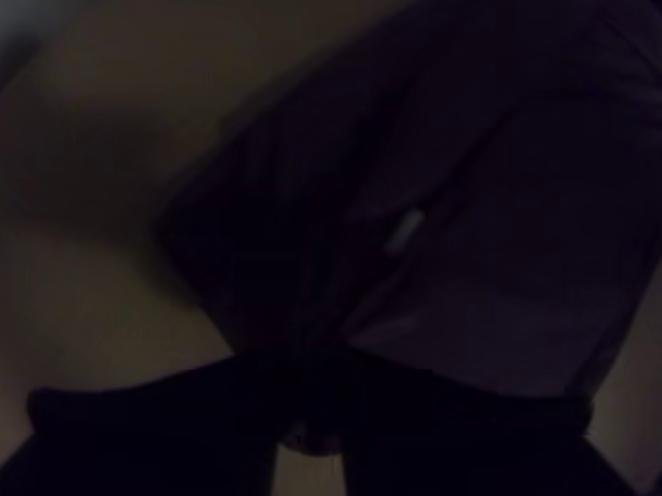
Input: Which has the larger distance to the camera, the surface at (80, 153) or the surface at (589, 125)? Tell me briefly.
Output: The surface at (589, 125) lies farther out.
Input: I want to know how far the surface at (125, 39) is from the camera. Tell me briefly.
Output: Approximately 0.17 m.
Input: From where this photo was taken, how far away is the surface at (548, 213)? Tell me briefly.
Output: The depth is 0.18 m.
